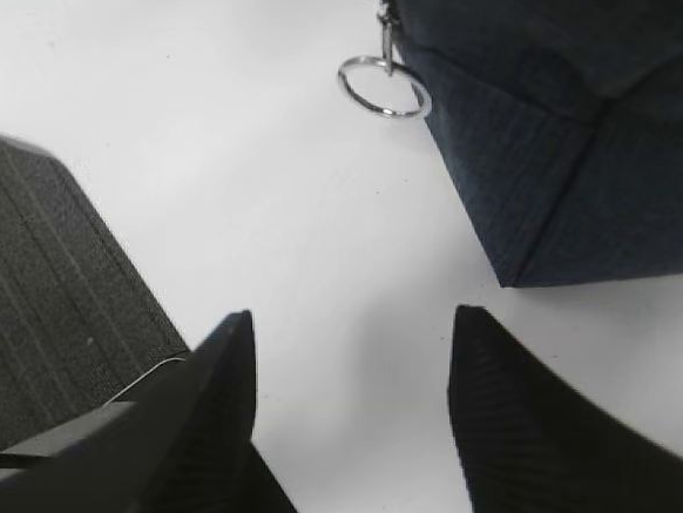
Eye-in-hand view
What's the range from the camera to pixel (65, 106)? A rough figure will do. 11 inches
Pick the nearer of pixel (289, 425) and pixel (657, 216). Pixel (657, 216)
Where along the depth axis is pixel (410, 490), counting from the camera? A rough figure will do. 8 inches
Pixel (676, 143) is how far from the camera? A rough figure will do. 5 inches
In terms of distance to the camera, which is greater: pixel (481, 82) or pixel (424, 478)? Pixel (424, 478)
